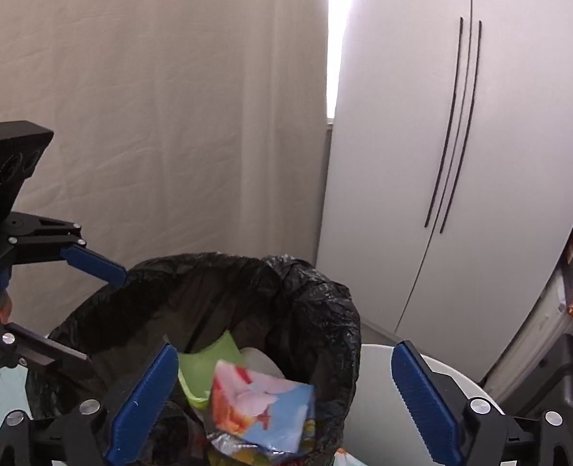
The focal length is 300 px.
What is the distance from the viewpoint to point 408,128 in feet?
3.155

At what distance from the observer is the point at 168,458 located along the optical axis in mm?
209

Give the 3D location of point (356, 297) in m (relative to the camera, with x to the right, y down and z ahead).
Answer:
(0.345, 0.307, 1.399)

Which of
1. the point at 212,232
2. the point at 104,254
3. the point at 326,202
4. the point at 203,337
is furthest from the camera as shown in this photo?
the point at 326,202

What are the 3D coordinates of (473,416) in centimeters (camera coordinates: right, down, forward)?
(5.3, 4.9, 5.8)

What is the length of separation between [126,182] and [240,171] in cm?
36.6

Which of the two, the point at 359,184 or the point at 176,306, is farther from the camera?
the point at 359,184

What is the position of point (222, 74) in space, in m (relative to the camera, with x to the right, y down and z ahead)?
(-0.168, -0.432, 0.712)

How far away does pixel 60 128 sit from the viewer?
458 mm

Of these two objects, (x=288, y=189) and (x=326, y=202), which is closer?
(x=288, y=189)

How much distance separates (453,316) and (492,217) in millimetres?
454

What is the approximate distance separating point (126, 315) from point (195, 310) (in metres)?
0.077

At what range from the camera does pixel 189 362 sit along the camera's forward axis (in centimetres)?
27.0

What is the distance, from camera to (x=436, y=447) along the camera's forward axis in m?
0.063

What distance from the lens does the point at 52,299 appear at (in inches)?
21.58

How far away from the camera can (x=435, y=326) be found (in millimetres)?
1137

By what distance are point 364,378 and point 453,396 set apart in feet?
1.032

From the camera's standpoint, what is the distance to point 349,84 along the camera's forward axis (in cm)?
104.5

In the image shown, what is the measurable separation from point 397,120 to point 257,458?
1.080 metres

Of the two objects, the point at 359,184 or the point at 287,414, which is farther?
the point at 359,184

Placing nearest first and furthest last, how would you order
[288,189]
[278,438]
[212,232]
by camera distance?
[278,438]
[212,232]
[288,189]

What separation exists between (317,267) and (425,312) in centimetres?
59.1

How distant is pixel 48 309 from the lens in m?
0.541
